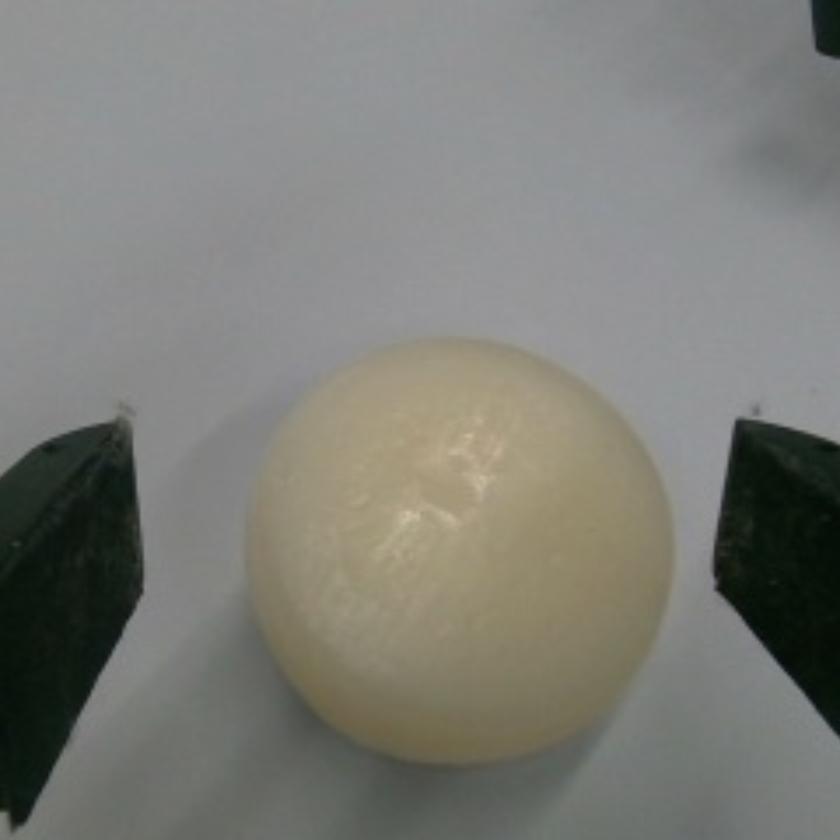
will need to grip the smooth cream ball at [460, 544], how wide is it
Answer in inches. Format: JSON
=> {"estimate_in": 2.5}
